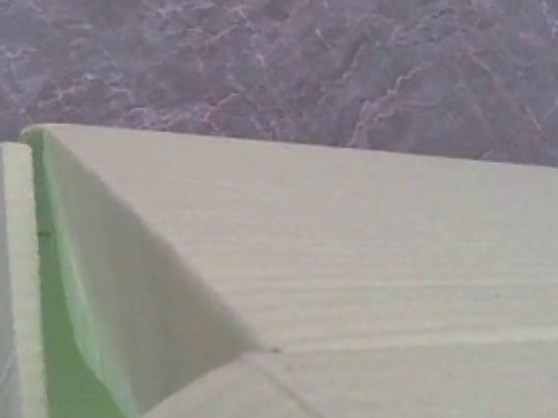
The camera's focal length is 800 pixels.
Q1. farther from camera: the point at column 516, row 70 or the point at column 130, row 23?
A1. the point at column 516, row 70

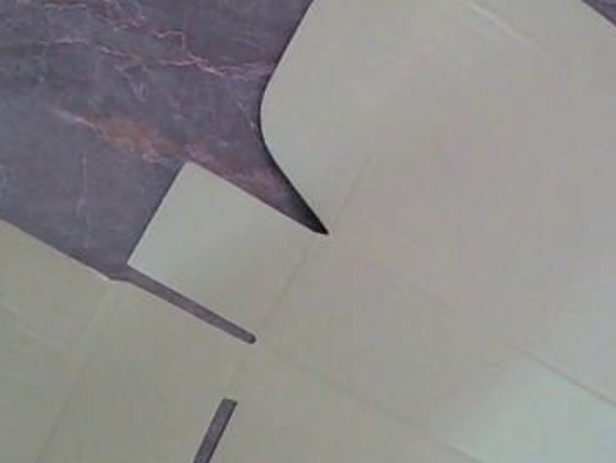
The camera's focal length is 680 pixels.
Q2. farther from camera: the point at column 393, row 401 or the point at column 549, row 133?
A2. the point at column 549, row 133

